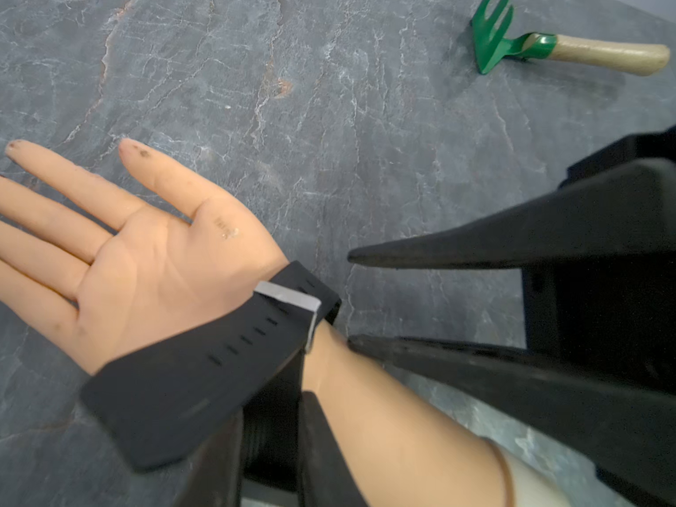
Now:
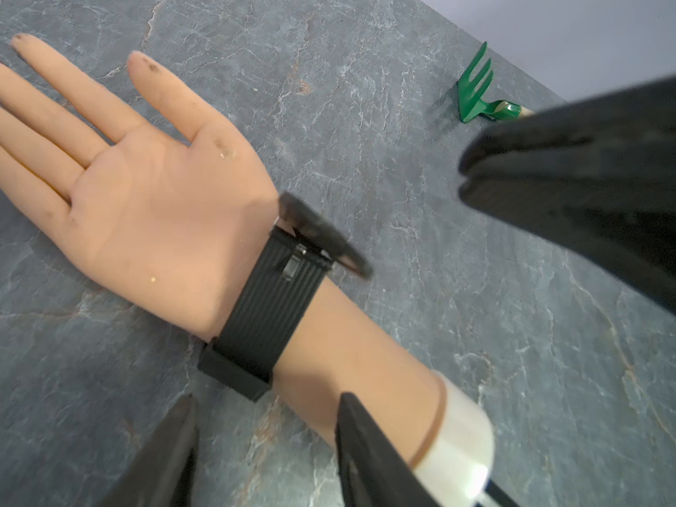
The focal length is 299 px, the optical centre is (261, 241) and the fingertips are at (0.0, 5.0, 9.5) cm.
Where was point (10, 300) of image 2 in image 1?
[7, 420]
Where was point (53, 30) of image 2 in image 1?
[7, 102]
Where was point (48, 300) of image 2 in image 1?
[43, 412]
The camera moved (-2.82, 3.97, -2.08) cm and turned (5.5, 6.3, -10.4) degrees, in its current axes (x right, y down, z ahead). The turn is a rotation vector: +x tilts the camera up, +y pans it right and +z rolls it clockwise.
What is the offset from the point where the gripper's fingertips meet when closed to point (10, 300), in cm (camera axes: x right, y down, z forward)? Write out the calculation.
Match in image 1: (7, 420)
Lens distortion: small
Without the rotation = (7, 420) rotated by (-5.5, -6.3, 10.4) degrees = (-113, 424)
Disparity in y = 424 - 300 = 124 px
Pixels from centre = 424 - 241 = 183 px
Depth = (focal length * move down - pixels from centre * move ahead) / disparity = (299 * 3.97 - 183 * (-2.08)) / 124 = (1187.03 - (-380.64)) / 124 = 1567.67 / 124 = 12.6 cm
Right of the camera ~ -10.6 cm
Down from the camera ~ 2.3 cm
From the fingertips = (right, down, depth) - fingertips = (-10.6, 2.3, 12.6) - (0.0, 5.0, 9.5) = (-10.6, -2.7, 3.1) cm
Between the fingers? no
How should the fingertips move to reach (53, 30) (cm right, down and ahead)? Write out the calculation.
Match in image 1: (7, 102)
Lens distortion: small
Without the rotation = (7, 102) rotated by (-5.5, -6.3, 10.4) degrees = (-11, 76)
Disparity in x = -11 - 53 = -64 px
Pixels from centre = -11 - 261 = -272 px
Depth = (focal length * move right - pixels from centre * move ahead) / disparity = (299 * (-2.82) - (-272) * (-2.08)) / (-64) = (-843.18 - 565.76) / (-64) = -1408.94 / (-64) = 22.0 cm
Right of the camera ~ -15.4 cm
Down from the camera ~ -14.6 cm
From the fingertips = (right, down, depth) - fingertips = (-15.4, -14.6, 22.0) - (0.0, 5.0, 9.5) = (-15.4, -19.6, 12.5) cm
Between the fingers? no
